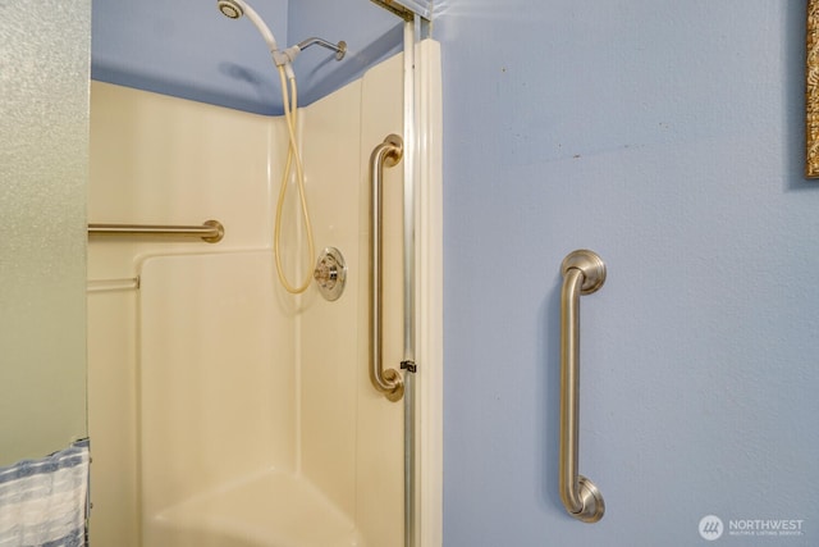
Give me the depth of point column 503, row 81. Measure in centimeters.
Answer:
95.9 cm.
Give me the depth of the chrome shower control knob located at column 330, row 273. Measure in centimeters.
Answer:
141.4 cm.
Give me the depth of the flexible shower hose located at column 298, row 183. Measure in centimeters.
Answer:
149.6 cm.
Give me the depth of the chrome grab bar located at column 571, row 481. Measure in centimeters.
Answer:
80.2 cm.
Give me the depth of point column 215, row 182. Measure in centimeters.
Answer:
151.4 cm.
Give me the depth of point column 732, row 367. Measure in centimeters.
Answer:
71.8 cm.
